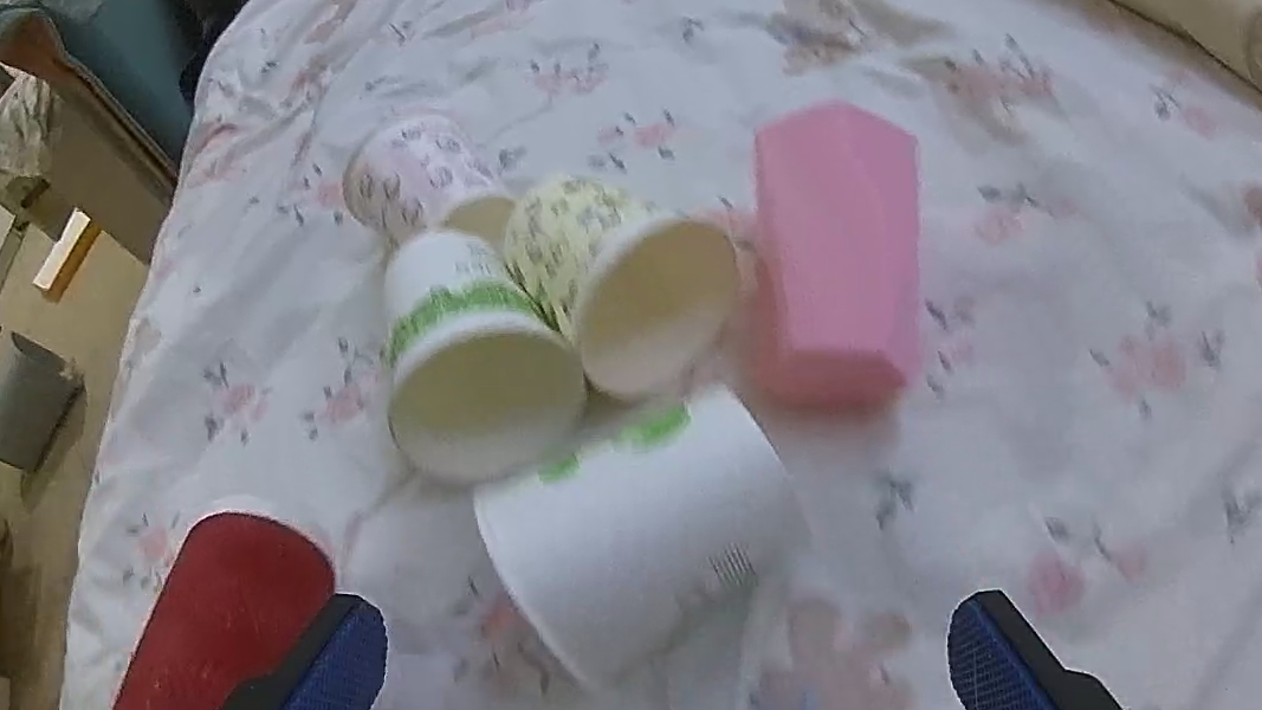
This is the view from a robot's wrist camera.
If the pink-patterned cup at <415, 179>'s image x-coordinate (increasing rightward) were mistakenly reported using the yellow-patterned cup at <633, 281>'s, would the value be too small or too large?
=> too large
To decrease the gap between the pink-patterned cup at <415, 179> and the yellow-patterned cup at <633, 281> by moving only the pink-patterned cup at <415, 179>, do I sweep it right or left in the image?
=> right
